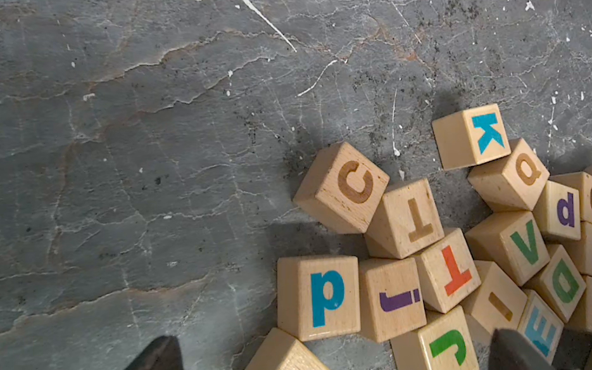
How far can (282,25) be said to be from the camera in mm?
227

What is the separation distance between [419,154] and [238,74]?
0.116 m

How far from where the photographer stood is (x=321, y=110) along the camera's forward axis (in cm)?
23.1

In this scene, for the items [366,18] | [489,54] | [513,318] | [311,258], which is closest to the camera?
[311,258]

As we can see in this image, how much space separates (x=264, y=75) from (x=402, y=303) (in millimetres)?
125

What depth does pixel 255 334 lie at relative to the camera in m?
0.208

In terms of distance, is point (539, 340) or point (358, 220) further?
point (539, 340)

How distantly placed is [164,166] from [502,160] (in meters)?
0.186

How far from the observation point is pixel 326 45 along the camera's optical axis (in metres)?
0.236

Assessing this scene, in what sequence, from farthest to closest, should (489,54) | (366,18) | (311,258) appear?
(489,54), (366,18), (311,258)

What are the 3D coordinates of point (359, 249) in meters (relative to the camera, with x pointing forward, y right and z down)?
(0.231, 0.035, 0.031)

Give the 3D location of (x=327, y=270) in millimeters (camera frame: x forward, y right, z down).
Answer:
(191, 14, 34)

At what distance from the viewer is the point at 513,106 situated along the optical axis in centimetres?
28.8

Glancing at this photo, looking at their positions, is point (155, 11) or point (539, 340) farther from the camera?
point (539, 340)

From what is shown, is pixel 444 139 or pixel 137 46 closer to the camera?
pixel 137 46

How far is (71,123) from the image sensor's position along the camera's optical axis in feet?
0.615

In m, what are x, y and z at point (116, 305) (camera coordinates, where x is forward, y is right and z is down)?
(0.188, -0.071, 0.044)

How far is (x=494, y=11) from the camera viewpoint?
291 mm

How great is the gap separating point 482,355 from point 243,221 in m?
0.160

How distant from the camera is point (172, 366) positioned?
0.103 m

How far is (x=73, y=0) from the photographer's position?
191mm

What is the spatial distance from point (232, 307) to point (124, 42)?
12.3 centimetres

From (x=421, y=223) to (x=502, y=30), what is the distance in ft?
0.570
